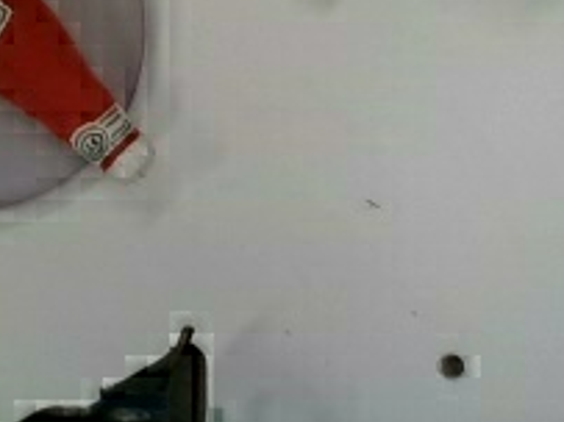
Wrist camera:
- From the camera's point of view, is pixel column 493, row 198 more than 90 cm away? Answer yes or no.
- No.
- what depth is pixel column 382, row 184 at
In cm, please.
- 55.3 cm.
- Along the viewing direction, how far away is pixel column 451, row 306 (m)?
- 0.546 m.
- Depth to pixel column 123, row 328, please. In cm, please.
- 53.7 cm.
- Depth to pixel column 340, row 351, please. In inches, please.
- 21.3 in.
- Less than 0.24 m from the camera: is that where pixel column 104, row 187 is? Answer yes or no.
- No.
